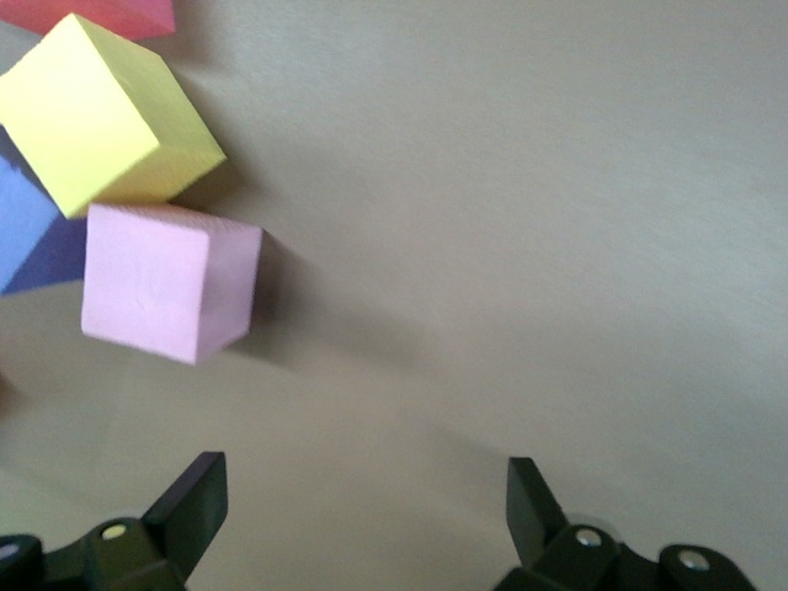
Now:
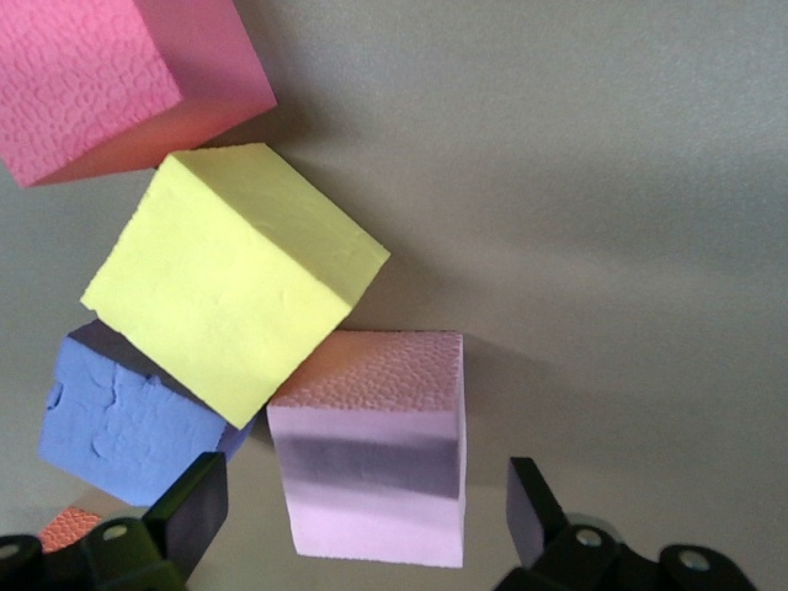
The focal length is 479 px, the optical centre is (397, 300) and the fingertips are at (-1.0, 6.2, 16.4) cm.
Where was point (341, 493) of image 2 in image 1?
[124, 284]
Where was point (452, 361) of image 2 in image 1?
[237, 229]
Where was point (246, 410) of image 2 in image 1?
[73, 200]
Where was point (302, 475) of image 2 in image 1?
[100, 264]
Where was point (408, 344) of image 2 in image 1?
[218, 219]
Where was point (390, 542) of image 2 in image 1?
[149, 332]
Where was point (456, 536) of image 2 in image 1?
[193, 335]
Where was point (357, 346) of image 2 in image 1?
[181, 211]
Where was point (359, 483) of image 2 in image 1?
[138, 279]
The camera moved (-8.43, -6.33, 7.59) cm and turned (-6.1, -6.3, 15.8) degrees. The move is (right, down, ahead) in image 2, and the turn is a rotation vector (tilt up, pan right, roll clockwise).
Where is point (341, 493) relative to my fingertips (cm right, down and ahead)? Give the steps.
In image 1: (124, 284)
Lens distortion: small
Without the rotation = (124, 284) rotated by (6.1, 6.3, -15.8) degrees = (188, 300)
Disparity in y = 300 - 493 = -193 px
Pixels from centre = 300 - 300 = 0 px
Depth = (focal length * move down - pixels from centre * move ahead) / disparity = (479 * (-6.33) - 0 * 7.59) / (-193) = (-3032.07 - 0) / (-193) = -3032.07 / (-193) = 15.7 cm
Right of the camera = (x - centre x) * depth / focal length = (341 - 397) * 15.7 / 479 = -1.8 cm
Down from the camera = (y - centre y) * depth / focal length = (493 - 300) * 15.7 / 479 = 6.3 cm
Offset = (right, down, depth) - fingertips = (-1.8, 6.3, 15.7) - (-1.0, 6.2, 16.4) = (-0.8, 0.1, -0.7) cm
Would closing now pinch that exact spot? yes
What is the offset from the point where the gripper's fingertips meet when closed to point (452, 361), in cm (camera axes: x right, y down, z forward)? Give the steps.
In image 1: (237, 229)
Lens distortion: small
Without the rotation = (237, 229) rotated by (6.1, 6.3, -15.8) degrees = (271, 218)
Disparity in x = 271 - 452 = -181 px
Pixels from centre = 271 - 397 = -126 px
Depth = (focal length * move right - pixels from centre * move ahead) / disparity = (479 * (-8.43) - (-126) * 7.59) / (-181) = (-4037.97 - (-956.34)) / (-181) = -3081.63 / (-181) = 17.0 cm
Right of the camera = (x - centre x) * depth / focal length = (452 - 397) * 17.0 / 479 = 2.0 cm
Down from the camera = (y - centre y) * depth / focal length = (361 - 300) * 17.0 / 479 = 2.2 cm
Offset = (right, down, depth) - fingertips = (2.0, 2.2, 17.0) - (-1.0, 6.2, 16.4) = (3.0, -4.0, 0.6) cm
Would closing now pinch that exact spot? no
